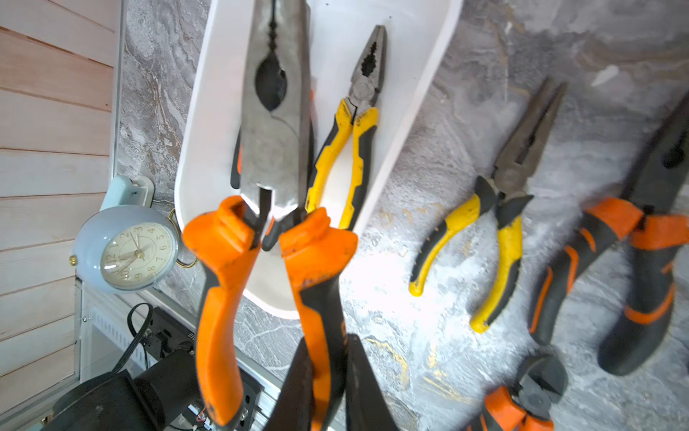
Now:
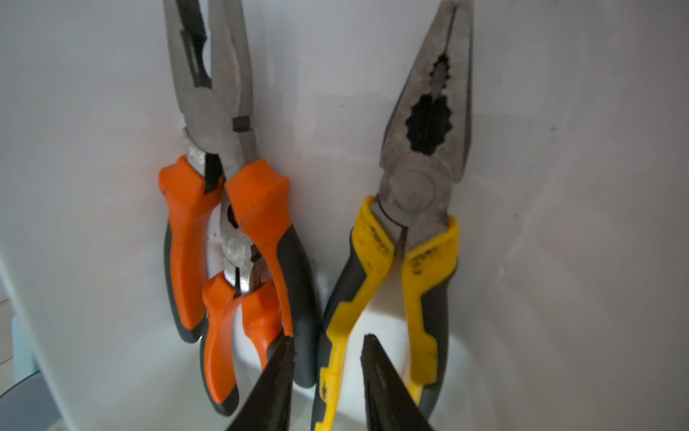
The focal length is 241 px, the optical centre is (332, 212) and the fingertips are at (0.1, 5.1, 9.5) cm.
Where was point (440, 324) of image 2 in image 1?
[366, 151]
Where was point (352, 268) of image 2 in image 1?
[334, 129]
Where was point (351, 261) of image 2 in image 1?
[333, 127]
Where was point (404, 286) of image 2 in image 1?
[353, 133]
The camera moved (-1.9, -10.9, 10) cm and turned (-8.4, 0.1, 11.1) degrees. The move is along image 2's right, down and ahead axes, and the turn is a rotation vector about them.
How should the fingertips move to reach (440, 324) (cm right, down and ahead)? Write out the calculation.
Match in image 1: (366, 151)
Lens distortion: small
Corrected for the turn = (366, 151) rotated by (8.4, -0.1, -11.1) degrees = (351, 106)
Disparity in y = 106 - 324 = -218 px
Pixels from centre = 106 - 212 = -106 px
Depth = (focal length * move down - pixels from centre * move ahead) / disparity = (241 * (-10.9) - (-106) * 10) / (-218) = (-2626.9 - (-1060)) / (-218) = -1566.9 / (-218) = 7.2 cm
Right of the camera: about 3.3 cm
Down from the camera: about 3.1 cm
From the fingertips = (right, down, depth) - fingertips = (3.3, 3.1, 7.2) - (0.1, 5.1, 9.5) = (3.2, -2.0, -2.3) cm
Between the fingers? no
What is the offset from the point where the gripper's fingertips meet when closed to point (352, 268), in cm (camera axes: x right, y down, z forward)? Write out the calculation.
Match in image 1: (334, 129)
Lens distortion: small, but non-square pixels can throw off triangulation
Depth: about 8.4 cm
Right of the camera: about 0.7 cm
Down from the camera: about 1.8 cm
From the fingertips = (right, down, depth) - fingertips = (0.7, 1.8, 8.4) - (0.1, 5.1, 9.5) = (0.6, -3.3, -1.1) cm
Between the fingers? no
